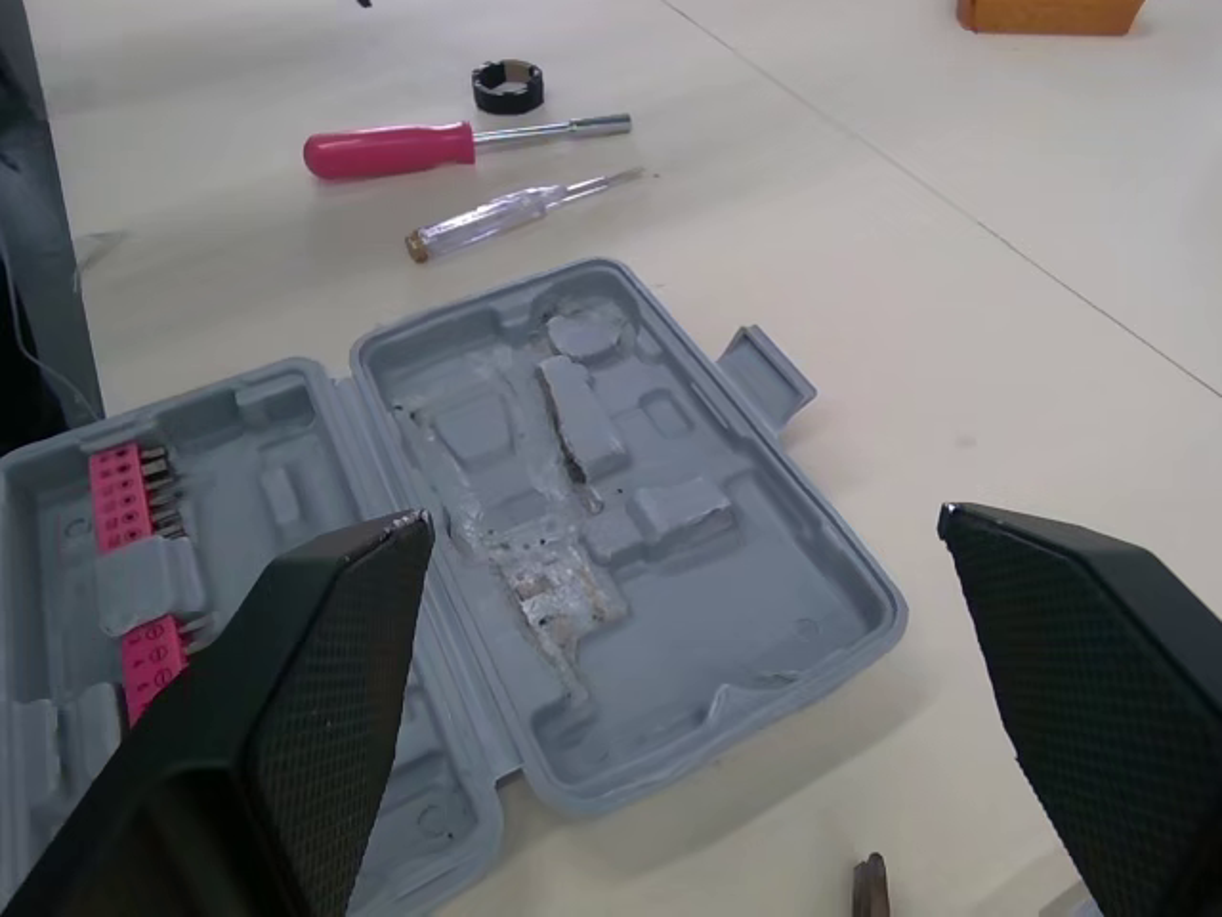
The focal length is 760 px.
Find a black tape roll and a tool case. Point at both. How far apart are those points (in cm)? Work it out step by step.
Black tape roll: pixel (493, 100), depth: about 43.9 cm
Tool case: pixel (646, 587), depth: about 24.2 cm
Offset in the image plane: about 26.5 cm
Depth offset = 43.9 - 24.2 = 19.7 cm
Distance = sqrt(offset in the image plane^2 + depth offset^2) = sqrt(26.5^2 + 19.7^2) = 33.0 cm
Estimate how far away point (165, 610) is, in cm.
22.6
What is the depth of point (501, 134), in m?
0.425
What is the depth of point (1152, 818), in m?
0.063
